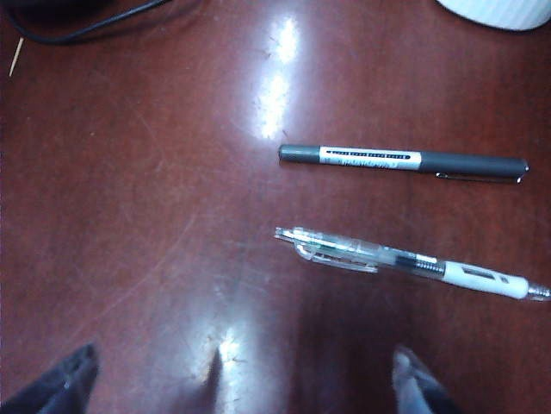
Which side of the silver pen at [320, 247] is the midpoint between the silver pen at [320, 247] and the black pen at [448, 166], right or left?
right
If I stand where the camera is, which way do I move my hand to go from the black pen at [448, 166] to the silver pen at [320, 247], left or right?
left
